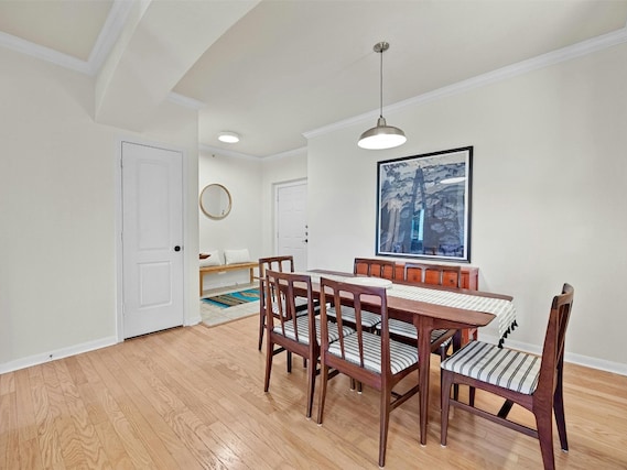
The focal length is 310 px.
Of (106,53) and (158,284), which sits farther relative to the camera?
(158,284)

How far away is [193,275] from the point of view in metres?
3.53

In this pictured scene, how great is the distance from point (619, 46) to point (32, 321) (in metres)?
5.17

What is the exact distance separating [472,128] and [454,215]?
887mm

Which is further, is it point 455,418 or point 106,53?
point 106,53

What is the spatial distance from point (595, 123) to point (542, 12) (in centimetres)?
101

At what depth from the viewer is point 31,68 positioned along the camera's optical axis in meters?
2.44

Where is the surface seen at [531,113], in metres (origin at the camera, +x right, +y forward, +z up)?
(1.94, 2.84, 1.08)

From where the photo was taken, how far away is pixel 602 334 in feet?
8.40

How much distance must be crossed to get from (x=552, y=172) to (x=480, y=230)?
0.74 meters

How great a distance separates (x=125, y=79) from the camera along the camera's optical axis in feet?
7.35

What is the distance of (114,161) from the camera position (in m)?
2.90

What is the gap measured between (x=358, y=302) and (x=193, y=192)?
2672 millimetres

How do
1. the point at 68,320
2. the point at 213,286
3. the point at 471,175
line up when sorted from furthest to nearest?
1. the point at 213,286
2. the point at 471,175
3. the point at 68,320

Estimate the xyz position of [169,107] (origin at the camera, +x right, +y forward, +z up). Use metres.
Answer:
(-1.58, 3.28, 1.40)

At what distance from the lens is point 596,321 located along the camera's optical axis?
258cm

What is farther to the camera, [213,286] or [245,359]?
[213,286]

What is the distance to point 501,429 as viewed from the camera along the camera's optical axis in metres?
1.81

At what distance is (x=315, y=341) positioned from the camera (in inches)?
75.1

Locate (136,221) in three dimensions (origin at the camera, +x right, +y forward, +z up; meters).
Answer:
(-1.83, 3.07, 0.14)

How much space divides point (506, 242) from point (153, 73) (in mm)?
3323

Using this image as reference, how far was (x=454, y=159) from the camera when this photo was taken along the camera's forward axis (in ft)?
10.7

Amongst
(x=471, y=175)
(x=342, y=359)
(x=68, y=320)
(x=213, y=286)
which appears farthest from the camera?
(x=213, y=286)
